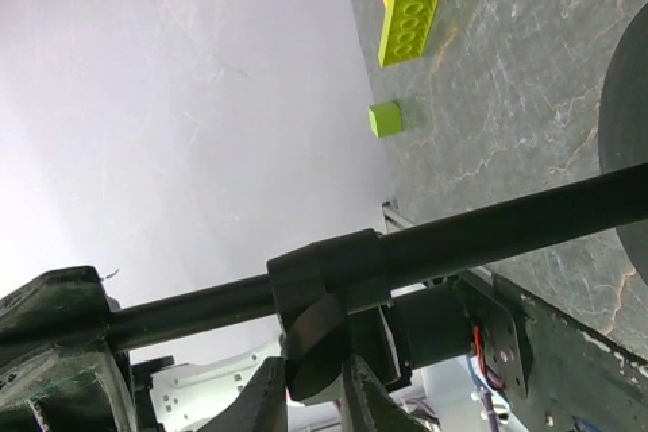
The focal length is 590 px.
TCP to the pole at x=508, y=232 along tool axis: 0.034 metres
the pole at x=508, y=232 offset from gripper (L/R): right: 0.053 metres
